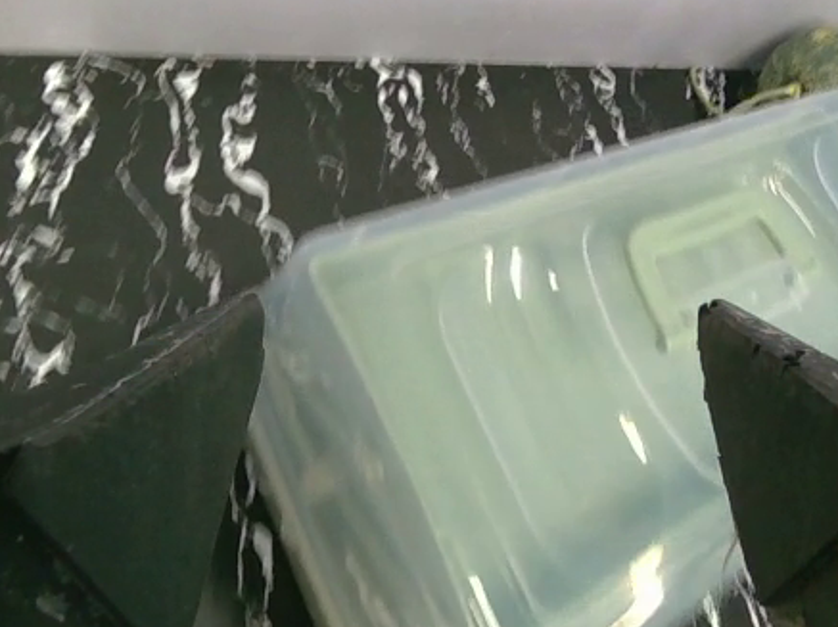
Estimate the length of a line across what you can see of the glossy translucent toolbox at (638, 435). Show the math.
Real size: about 19.9 cm
Endpoints: (564, 166), (689, 617)
Size in pixels = sqrt((689 - 564)^2 + (617 - 166)^2) = 468 px
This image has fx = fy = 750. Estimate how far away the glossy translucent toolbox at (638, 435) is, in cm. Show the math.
Depth = focal length * real size / size in pixels = 750 * 19.9 / 468 = 31.9 cm
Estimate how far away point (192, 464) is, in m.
0.114
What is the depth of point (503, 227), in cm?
34.1
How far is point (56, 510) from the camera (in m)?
0.078
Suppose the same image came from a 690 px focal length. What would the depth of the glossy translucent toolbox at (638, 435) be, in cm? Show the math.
Depth = focal length * real size / size in pixels = 690 * 19.9 / 468 = 29.3 cm
